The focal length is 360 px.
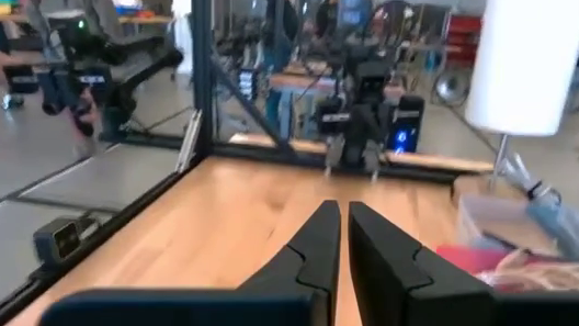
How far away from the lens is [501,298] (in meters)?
0.037

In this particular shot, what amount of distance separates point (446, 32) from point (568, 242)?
4297mm

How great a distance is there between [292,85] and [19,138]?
2.640 metres

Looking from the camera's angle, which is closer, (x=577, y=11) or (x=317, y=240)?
(x=317, y=240)

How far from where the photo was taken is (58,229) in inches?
18.35

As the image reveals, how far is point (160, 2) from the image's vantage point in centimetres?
482.9

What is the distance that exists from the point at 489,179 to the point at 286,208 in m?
0.431

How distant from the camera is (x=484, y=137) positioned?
11.472ft

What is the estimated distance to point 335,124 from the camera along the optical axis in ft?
2.056

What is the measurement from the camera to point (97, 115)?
89.2 cm

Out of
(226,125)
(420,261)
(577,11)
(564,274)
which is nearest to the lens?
(420,261)

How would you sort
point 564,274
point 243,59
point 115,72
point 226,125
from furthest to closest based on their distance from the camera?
point 243,59 → point 226,125 → point 115,72 → point 564,274

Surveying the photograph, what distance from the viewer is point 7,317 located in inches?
16.14

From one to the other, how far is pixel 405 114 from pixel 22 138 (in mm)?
3603

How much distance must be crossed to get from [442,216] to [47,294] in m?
0.615

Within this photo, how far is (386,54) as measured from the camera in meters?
0.622

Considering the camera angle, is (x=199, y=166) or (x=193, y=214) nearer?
(x=193, y=214)

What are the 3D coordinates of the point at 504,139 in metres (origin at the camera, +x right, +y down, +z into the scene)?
(0.406, -0.043, 0.640)

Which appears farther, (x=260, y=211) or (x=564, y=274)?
(x=260, y=211)

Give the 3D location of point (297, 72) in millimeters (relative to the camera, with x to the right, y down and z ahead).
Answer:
(55, -558, 2197)

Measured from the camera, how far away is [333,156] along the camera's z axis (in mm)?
824

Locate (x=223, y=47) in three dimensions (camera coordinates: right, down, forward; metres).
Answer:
(-0.367, -0.645, 1.998)

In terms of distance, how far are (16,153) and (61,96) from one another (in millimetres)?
2642
